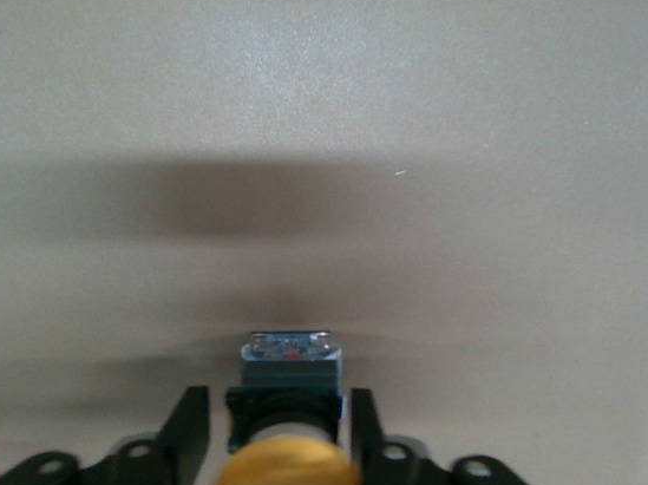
The gap from the gripper tips to the yellow button seen at (x=283, y=483) is around 53 millimetres.
